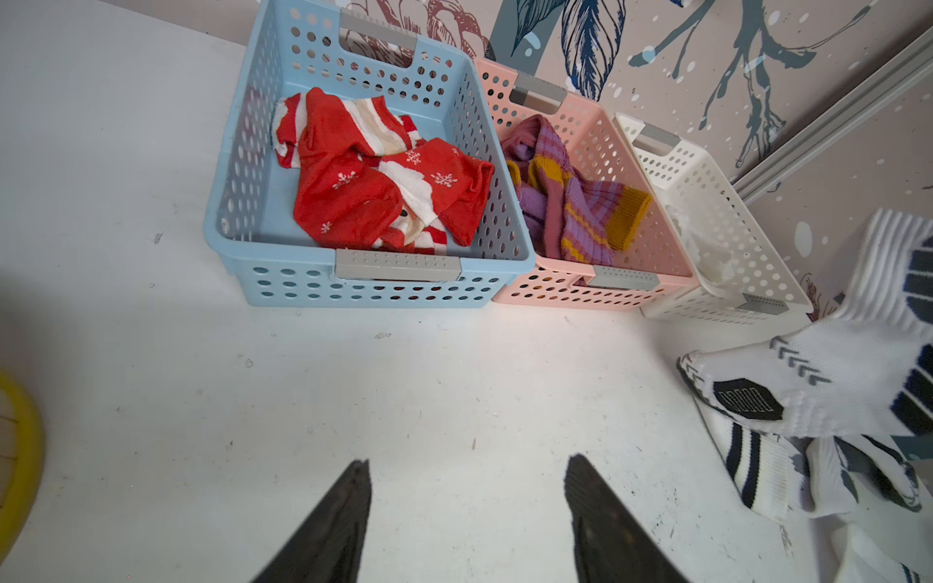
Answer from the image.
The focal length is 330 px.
<question>In the photo, does the blue basket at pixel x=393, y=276 appear to the left of the hand? Write 1 for yes and 0 for no.</question>
<answer>1</answer>
<question>In 3D, how far are the fingertips from the small chevron sock at pixel x=843, y=377?</question>
<answer>Estimated at 32.8 cm.</answer>
<question>How far forward until the jaws are level with the blue basket?</question>
<answer>I'd say 12.6 cm.</answer>
